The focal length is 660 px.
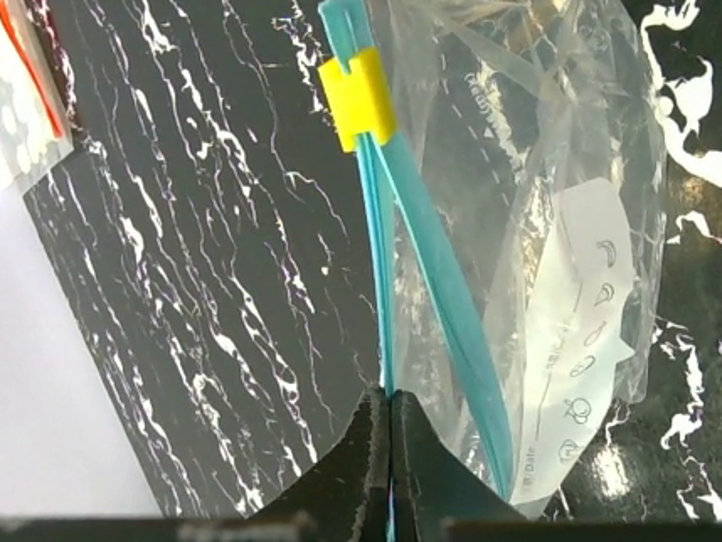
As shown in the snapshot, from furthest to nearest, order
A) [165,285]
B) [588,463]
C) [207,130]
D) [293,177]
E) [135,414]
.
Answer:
1. [135,414]
2. [165,285]
3. [207,130]
4. [293,177]
5. [588,463]

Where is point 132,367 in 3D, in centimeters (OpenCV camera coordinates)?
(-23.5, 10.0, 68.6)

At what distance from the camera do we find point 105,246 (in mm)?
639

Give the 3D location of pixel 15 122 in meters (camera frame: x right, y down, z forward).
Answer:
(-0.352, -0.151, 0.703)

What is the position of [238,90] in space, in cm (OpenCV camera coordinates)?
(-7.4, -10.9, 41.5)

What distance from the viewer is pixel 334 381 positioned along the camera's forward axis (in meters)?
0.431

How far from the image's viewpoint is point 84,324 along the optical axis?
75.0 centimetres

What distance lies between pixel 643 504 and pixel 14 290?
0.737 meters

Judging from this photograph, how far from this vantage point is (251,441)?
0.543 m

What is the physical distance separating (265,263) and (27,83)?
1.149 feet

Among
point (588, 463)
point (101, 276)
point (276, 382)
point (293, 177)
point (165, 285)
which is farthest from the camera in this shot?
point (101, 276)

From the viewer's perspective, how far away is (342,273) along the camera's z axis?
1.290ft

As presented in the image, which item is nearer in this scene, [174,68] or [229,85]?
[229,85]

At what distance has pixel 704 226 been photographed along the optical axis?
0.768 feet

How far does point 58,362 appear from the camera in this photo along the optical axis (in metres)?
0.795

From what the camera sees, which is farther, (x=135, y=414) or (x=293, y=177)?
(x=135, y=414)

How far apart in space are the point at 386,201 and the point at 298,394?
14.42 inches

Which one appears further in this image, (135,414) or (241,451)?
(135,414)

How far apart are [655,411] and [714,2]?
0.514 feet

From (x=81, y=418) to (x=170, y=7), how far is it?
21.16 inches

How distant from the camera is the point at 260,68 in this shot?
39.3cm

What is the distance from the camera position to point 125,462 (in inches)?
31.22

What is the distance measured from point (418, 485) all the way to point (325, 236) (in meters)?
0.311
